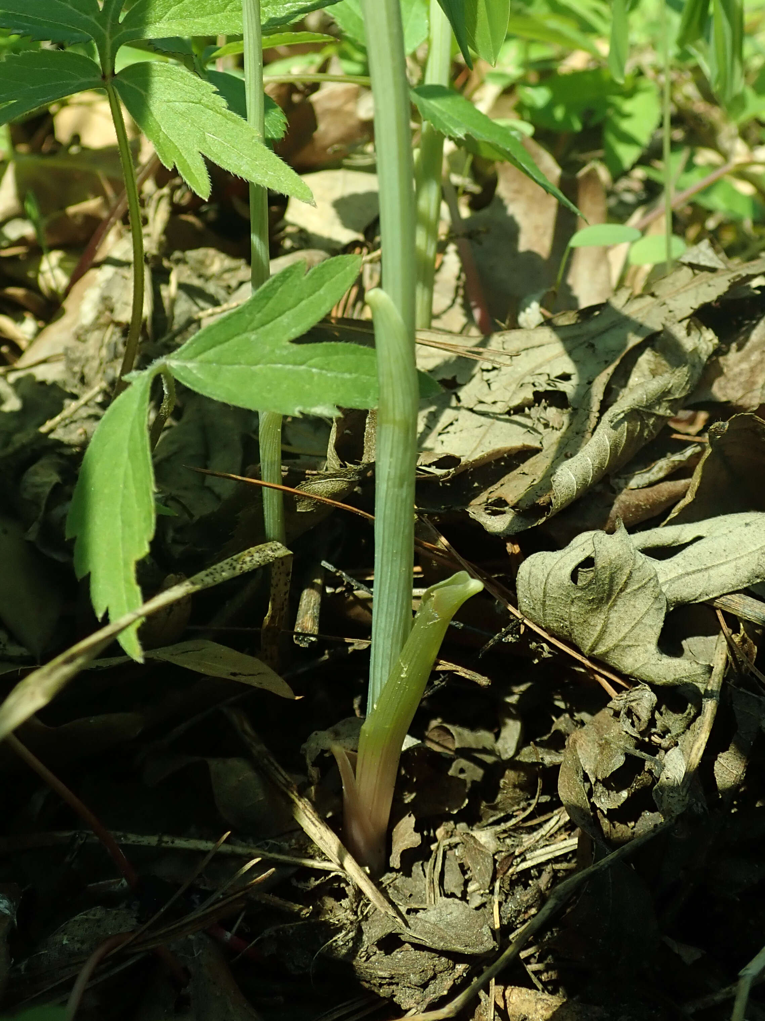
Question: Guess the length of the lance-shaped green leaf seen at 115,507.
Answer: Approximately 0.058 metres

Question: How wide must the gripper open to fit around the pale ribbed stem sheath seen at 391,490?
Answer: Approximately 0.008 metres

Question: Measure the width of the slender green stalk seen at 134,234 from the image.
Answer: Approximately 0.003 metres

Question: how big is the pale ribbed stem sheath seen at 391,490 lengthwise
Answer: Approximately 0.090 metres

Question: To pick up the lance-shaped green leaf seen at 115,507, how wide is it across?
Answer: Approximately 0.017 metres

